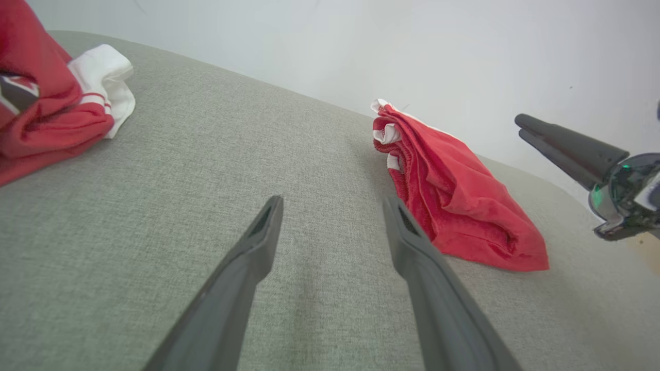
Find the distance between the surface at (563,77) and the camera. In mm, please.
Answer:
Approximately 557 mm.
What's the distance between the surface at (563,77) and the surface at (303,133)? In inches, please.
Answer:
About 26.4 in, straight-line.
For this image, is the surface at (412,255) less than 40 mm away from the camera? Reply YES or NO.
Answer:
NO.
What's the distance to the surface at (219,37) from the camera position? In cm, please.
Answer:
Close to 45.1 cm.
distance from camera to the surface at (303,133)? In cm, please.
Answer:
Its depth is about 26.6 cm.
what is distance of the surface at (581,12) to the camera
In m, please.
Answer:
About 0.480 m from the camera.
